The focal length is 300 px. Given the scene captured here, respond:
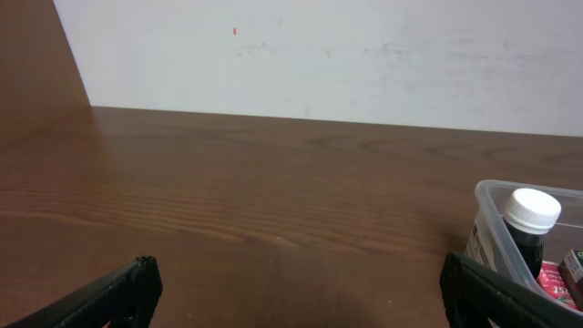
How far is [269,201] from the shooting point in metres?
0.387

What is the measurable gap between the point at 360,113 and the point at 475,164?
0.229 meters

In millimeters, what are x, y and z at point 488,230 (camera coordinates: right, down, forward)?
(154, 52, 234)

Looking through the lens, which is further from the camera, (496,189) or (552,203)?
(496,189)

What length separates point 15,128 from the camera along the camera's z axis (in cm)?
51.7

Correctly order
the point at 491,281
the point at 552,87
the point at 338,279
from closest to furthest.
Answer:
the point at 491,281 < the point at 338,279 < the point at 552,87

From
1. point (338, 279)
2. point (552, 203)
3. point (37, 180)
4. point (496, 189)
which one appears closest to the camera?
point (552, 203)

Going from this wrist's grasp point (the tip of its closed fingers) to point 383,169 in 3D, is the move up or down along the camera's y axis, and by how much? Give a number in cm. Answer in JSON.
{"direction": "up", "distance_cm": 2.8}

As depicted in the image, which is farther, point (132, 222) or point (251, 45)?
point (251, 45)

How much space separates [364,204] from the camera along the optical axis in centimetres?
38.7

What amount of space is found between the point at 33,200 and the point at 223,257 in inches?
11.04

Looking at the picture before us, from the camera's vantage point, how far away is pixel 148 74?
0.615 m

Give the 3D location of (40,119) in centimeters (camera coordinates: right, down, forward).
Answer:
(-48.9, -8.7, 56.0)

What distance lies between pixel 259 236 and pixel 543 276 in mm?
269

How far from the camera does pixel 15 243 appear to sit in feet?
1.043

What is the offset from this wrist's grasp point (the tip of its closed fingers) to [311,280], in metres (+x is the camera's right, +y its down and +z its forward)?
(0.017, 0.078, 0.191)

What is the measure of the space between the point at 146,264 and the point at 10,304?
282 mm

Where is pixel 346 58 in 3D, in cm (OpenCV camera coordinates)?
(9.4, -19.8, 54.9)

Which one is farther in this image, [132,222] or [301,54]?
[301,54]

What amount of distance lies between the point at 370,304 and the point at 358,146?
30.7 cm

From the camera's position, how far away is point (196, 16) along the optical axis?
545mm

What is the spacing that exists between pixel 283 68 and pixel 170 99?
0.851 feet

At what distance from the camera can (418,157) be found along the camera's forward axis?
0.493 m

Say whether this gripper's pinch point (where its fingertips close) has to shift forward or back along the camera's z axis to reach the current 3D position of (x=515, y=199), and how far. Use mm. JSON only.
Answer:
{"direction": "forward", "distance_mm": 130}

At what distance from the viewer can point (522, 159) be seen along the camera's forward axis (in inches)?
19.43

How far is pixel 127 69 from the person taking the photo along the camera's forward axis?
61.5 centimetres

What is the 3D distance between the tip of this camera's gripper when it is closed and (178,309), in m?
0.212
